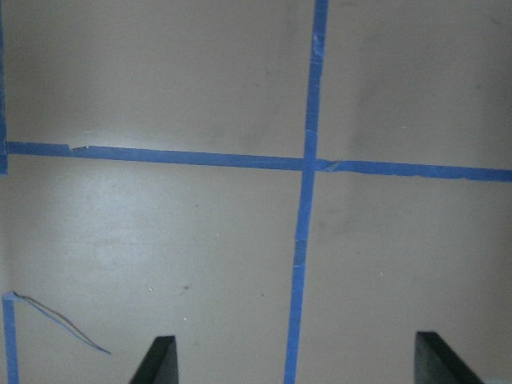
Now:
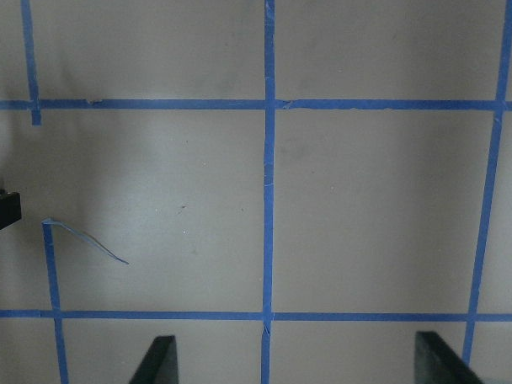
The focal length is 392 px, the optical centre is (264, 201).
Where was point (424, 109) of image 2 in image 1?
[508, 181]
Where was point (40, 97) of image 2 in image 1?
[8, 138]
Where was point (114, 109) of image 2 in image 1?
[104, 159]
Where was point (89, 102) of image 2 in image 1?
[72, 148]
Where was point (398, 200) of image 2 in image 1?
[466, 294]
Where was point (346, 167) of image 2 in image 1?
[402, 249]
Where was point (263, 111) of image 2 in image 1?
[299, 173]
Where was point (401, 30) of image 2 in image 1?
[487, 80]
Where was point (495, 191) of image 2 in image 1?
out of view
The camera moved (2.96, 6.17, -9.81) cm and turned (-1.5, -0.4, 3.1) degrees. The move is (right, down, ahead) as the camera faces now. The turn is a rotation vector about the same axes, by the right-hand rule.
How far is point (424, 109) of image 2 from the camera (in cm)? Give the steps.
Same point in image 1: (508, 181)
Lens distortion: small
Corrected for the turn = (508, 181) rotated by (1.5, 0.4, -3.1) degrees = (511, 157)
Parallax in x = 511 - 424 = 87 px
Pixels from centre = 511 - 264 = 247 px
Depth = (focal length * move right - pixels from centre * move ahead) / parallax = (392 * 2.96 - 247 * (-9.81)) / 87 = (1160.32 - (-2423.07)) / 87 = 3583.39 / 87 = 41.2 cm
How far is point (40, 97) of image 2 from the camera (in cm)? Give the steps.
Same point in image 1: (8, 138)
Lens distortion: small
Corrected for the turn = (8, 138) rotated by (1.5, 0.4, -3.1) degrees = (8, 142)
Parallax in y = 142 - 97 = 45 px
Pixels from centre = 142 - 201 = -59 px
Depth = (focal length * move down - pixels from centre * move ahead) / parallax = (392 * 6.17 - (-59) * (-9.81)) / 45 = (2418.64 - 578.79) / 45 = 1839.85 / 45 = 40.9 cm
